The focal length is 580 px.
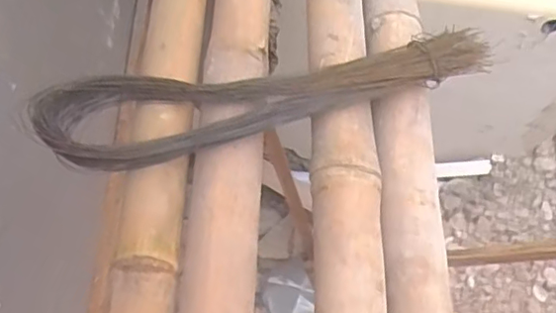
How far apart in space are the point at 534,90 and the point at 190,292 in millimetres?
1919

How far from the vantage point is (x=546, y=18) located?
175.7cm

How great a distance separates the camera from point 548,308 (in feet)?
7.399

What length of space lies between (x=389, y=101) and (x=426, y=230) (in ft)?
0.422

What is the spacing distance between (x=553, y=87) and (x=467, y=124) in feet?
1.244

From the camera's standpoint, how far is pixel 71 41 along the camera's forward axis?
4.030 feet

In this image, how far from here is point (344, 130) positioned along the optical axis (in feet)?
1.711

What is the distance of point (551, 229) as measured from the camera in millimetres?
2267

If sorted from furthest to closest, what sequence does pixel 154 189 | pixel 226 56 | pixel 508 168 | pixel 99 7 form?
pixel 508 168 > pixel 99 7 > pixel 226 56 > pixel 154 189

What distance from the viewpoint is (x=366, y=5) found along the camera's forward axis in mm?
606

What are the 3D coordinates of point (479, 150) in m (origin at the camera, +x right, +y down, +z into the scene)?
(0.831, -0.027, 2.399)

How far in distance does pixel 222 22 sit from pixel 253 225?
0.214m

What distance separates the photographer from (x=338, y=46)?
0.560 m

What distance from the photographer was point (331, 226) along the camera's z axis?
492mm

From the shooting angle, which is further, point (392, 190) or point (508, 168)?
point (508, 168)

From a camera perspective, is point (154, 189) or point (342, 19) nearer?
point (154, 189)

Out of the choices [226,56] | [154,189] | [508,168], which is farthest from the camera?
[508,168]

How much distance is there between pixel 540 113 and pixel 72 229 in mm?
1740

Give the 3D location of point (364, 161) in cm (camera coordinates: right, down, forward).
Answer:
(7.7, 0.5, 51.4)

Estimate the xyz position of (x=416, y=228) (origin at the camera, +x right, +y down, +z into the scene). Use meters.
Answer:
(0.121, 0.063, 0.508)

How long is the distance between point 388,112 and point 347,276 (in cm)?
17.3

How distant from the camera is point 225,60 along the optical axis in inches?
22.14

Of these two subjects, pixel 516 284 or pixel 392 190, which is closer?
pixel 392 190
